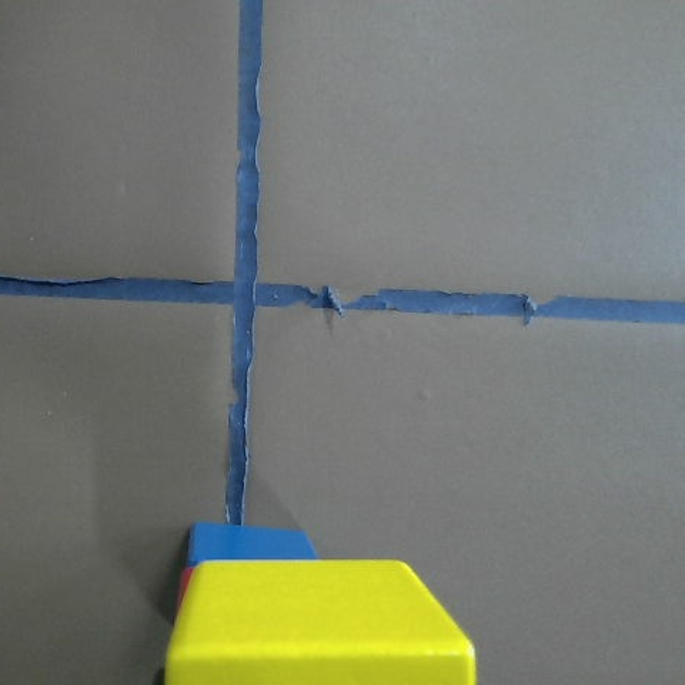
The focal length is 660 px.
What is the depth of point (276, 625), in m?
0.122
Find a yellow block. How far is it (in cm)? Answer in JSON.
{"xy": [259, 621], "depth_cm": 12.3}
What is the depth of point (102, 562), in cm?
28.2
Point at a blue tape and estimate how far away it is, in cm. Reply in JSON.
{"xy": [246, 181], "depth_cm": 28.7}
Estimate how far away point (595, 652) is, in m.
0.296
